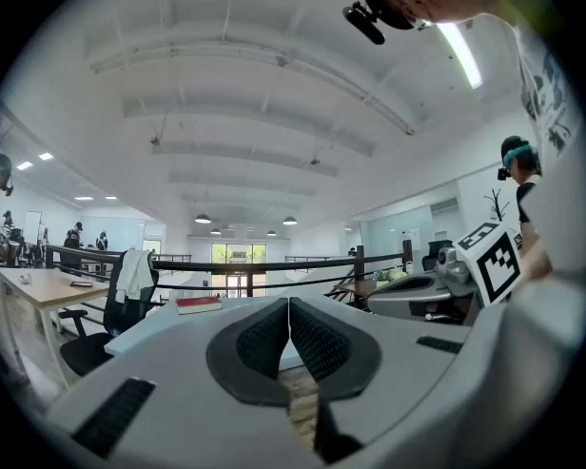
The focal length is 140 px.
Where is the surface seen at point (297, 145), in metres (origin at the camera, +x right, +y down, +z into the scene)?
(0.120, -2.293, 3.306)

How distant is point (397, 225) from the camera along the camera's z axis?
4541 mm

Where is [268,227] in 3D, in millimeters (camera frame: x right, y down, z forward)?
(-1113, -307, 6490)

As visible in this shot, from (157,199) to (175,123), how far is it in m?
2.25

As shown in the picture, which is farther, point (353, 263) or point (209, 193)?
point (209, 193)

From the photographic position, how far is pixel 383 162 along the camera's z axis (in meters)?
3.21

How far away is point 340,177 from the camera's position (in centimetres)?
461.5

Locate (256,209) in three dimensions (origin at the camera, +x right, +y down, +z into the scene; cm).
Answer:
(-161.4, -109.4, 613.7)

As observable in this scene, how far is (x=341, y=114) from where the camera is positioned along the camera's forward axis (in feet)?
7.55

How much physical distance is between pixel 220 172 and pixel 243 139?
152.5 cm

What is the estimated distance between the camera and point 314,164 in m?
2.74

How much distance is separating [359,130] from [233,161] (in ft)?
11.02

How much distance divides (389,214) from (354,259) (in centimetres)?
415.4

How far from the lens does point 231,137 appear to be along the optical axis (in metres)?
2.83

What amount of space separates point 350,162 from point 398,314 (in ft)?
15.69

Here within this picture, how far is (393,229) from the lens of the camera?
464.8cm

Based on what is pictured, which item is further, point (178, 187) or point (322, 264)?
point (178, 187)

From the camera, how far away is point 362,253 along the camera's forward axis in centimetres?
385.6

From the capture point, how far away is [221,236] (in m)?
5.90

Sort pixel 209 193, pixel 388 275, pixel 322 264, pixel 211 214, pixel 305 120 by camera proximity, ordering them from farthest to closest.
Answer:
pixel 211 214, pixel 209 193, pixel 305 120, pixel 322 264, pixel 388 275

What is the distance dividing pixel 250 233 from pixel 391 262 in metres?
5.53

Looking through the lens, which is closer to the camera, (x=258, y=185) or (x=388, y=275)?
(x=388, y=275)

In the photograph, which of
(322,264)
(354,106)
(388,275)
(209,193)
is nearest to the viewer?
(388,275)
